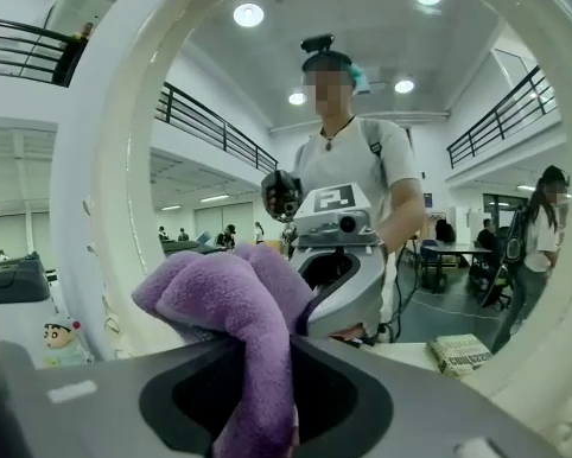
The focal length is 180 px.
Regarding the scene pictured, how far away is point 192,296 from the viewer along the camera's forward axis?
9.1 centimetres

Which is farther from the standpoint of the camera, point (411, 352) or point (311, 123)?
point (311, 123)

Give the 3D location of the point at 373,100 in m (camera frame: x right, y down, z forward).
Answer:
(2.572, -3.792, 4.526)

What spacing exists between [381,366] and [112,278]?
25.2cm

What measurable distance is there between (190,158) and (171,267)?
330.2cm

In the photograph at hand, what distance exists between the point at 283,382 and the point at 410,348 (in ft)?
1.80

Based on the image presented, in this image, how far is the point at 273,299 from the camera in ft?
0.33

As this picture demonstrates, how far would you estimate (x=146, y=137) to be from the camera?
7.40 inches

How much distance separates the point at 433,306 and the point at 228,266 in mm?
3297

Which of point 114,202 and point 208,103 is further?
point 208,103

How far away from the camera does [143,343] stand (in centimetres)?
13.3

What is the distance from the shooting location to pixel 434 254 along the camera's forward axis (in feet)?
10.04

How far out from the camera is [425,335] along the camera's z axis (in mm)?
1596

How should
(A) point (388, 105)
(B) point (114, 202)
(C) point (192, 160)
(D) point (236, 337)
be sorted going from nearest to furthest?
(D) point (236, 337), (B) point (114, 202), (C) point (192, 160), (A) point (388, 105)

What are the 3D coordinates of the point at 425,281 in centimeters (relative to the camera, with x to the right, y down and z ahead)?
(282.0, 97.6, 304.5)

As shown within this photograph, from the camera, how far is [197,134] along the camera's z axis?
2.96 metres

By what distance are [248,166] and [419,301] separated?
4582mm

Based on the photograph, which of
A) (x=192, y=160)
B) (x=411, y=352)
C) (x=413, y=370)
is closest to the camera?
(x=413, y=370)

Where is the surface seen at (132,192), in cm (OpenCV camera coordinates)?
(-18.1, -4.9, 17.1)

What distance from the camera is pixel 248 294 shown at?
0.09 metres

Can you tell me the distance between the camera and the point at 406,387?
0.04 m

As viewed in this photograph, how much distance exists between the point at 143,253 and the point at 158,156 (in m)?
3.14
